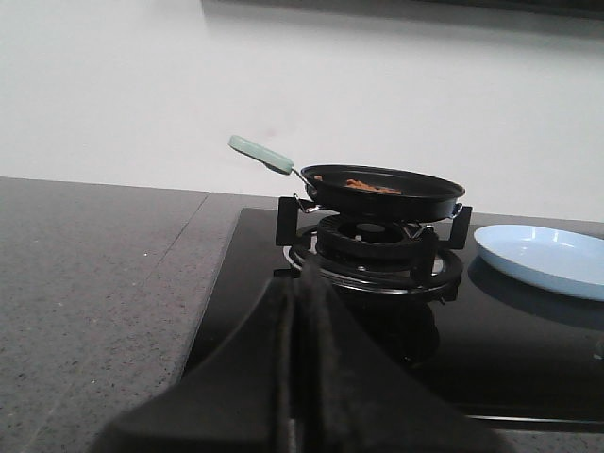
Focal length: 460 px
Work out how far the spot at pixel (242, 75) is from the spot at pixel (7, 243). I need it in centimeters.
39.1

Looking at this photo, is the spot at pixel (370, 39) or the spot at pixel (231, 427) farther from where the picture was taken?
spot at pixel (370, 39)

Say which is nearer to the lens: the spot at pixel (7, 243) or the spot at pixel (578, 134).
spot at pixel (7, 243)

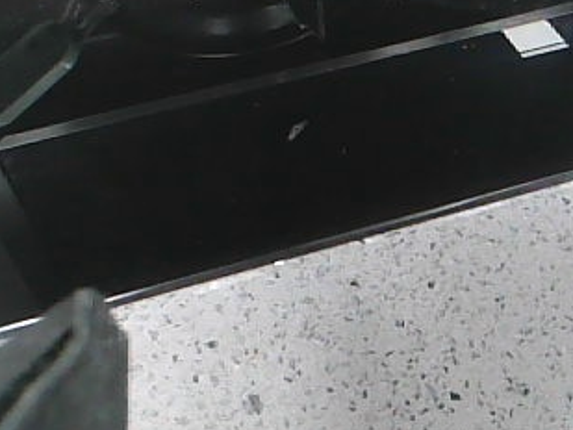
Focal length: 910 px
Work out how far the spot at pixel (184, 156) is from the spot at pixel (319, 286). I need it in centimeters.
6.8

